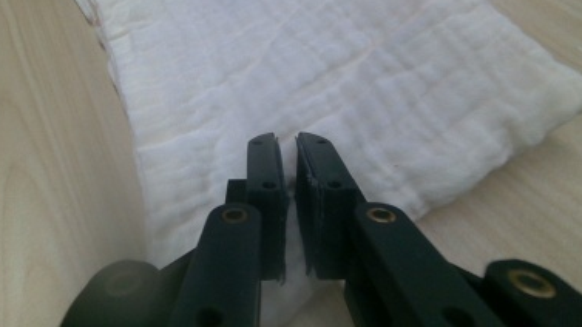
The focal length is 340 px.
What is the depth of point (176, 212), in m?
0.098
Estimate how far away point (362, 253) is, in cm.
6.5
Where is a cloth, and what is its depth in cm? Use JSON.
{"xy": [354, 50], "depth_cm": 12.4}
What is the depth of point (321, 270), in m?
0.076
